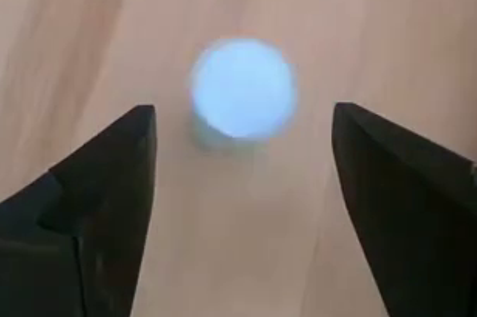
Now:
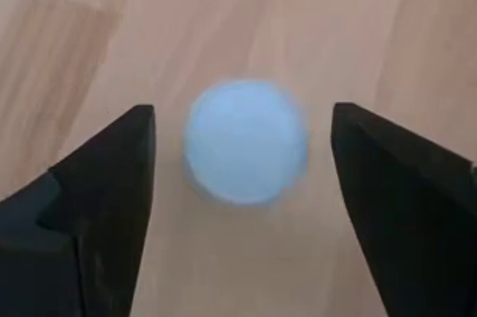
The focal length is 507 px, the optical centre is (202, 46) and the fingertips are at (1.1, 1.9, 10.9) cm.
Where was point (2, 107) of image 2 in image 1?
[26, 83]
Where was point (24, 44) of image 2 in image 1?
[42, 24]
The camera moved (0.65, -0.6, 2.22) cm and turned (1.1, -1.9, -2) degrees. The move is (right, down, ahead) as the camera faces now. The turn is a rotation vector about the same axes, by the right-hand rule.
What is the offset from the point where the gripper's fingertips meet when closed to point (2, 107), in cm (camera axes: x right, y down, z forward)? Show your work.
Match in image 1: (26, 83)
Lens distortion: small
Corrected for the turn = (26, 83) rotated by (-1.1, 1.9, 2) degrees = (43, 87)
Parallax in x = 43 - 2 = 41 px
Pixels from centre = 43 - 202 = -159 px
Depth = (focal length × move right - pixels from centre × move ahead) / parallax = (507 × 0.65 - (-159) × 2.22) / 41 = (329.55 - (-352.98)) / 41 = 682.53 / 41 = 16.6 cm
Right of the camera = (x - centre x) × depth / focal length = (2 - 202) × 16.6 / 507 = -6.5 cm
Down from the camera = (y - centre y) × depth / focal length = (107 - 46) × 16.6 / 507 = 2.0 cm
From the fingertips = (right, down, depth) - fingertips = (-6.5, 2.0, 16.6) - (1.1, 1.9, 10.9) = (-7.6, 0.1, 5.7) cm
Between the fingers? no
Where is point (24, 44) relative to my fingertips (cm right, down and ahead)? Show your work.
Match in image 1: (42, 24)
Lens distortion: small
Corrected for the turn = (42, 24) rotated by (-1.1, 1.9, 2) degrees = (61, 29)
Parallax in x = 61 - 24 = 37 px
Pixels from centre = 61 - 202 = -141 px
Depth = (focal length × move right - pixels from centre × move ahead) / parallax = (507 × 0.65 - (-141) × 2.22) / 37 = (329.55 - (-313.02)) / 37 = 642.57 / 37 = 17.4 cm
Right of the camera = (x - centre x) × depth / focal length = (24 - 202) × 17.4 / 507 = -6.1 cm
Down from the camera = (y - centre y) × depth / focal length = (44 - 46) × 17.4 / 507 = -0.1 cm
From the fingertips = (right, down, depth) - fingertips = (-6.1, -0.1, 17.4) - (1.1, 1.9, 10.9) = (-7.2, -2.0, 6.5) cm
Between the fingers? no
